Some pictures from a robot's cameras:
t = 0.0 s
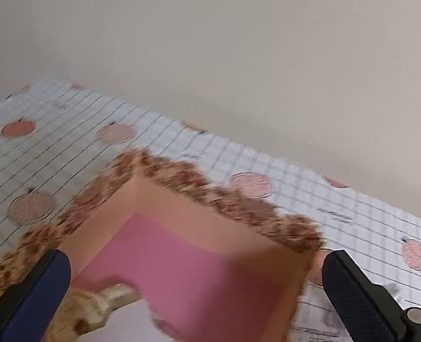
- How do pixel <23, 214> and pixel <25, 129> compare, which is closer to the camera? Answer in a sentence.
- Of pixel <23, 214> and pixel <25, 129>, the one in front from the camera's view is pixel <23, 214>.
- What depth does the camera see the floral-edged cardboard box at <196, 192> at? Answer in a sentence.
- The distance from the camera to the floral-edged cardboard box at <196, 192> is 0.335 metres.
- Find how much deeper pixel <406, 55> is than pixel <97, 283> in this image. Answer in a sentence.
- Relative to the camera, pixel <406, 55> is deeper than pixel <97, 283> by 0.099 metres.
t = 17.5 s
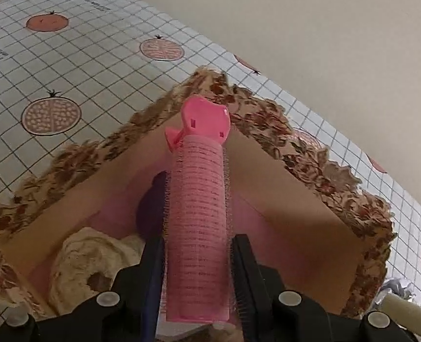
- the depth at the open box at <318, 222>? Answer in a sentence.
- The open box at <318, 222> is at a depth of 0.288 metres.
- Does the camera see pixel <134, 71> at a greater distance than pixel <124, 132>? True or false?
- true
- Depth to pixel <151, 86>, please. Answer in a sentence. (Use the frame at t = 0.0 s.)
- The camera sees pixel <151, 86> at a depth of 0.647 metres.
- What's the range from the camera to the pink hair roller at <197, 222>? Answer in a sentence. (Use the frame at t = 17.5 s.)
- Looking through the camera, the pink hair roller at <197, 222> is about 0.117 metres away.
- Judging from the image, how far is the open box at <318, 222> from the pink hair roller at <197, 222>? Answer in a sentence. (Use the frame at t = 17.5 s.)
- The distance of the open box at <318, 222> from the pink hair roller at <197, 222> is about 0.209 metres.
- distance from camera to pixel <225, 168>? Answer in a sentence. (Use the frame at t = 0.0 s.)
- The camera depth at pixel <225, 168> is 0.514 metres.
